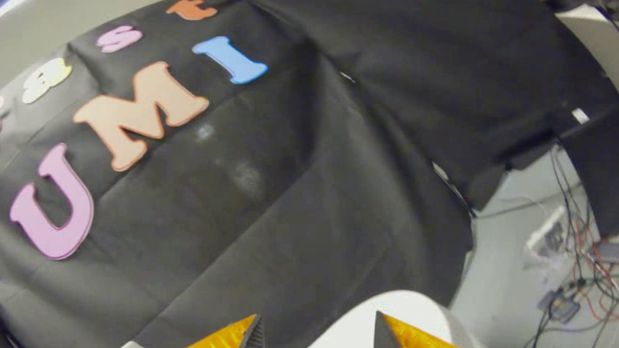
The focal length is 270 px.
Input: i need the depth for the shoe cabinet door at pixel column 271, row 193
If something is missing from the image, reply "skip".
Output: skip
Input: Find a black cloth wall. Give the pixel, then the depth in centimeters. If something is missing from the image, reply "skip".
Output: column 249, row 178, 76.7 cm
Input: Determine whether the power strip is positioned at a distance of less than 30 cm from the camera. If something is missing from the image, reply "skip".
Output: No
